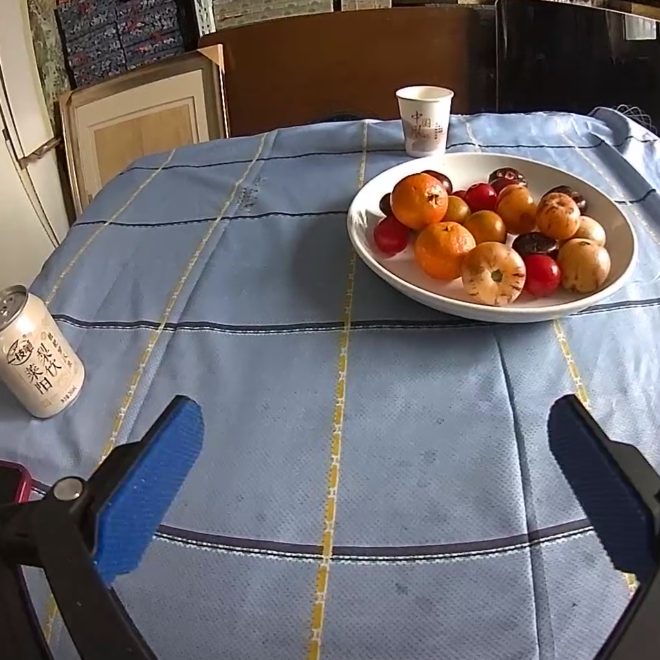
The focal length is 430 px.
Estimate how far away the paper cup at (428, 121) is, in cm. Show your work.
Real size ≈ 6.1 cm
Endpoints: (401, 121), (449, 121)
Apparent size = 449 - 401 = 48 px
Distance = focal length × real size / apparent size = 430 × 6.1 / 48 = 54.6 cm
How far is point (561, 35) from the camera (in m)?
1.06
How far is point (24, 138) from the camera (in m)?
1.02
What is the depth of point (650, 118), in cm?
118.5
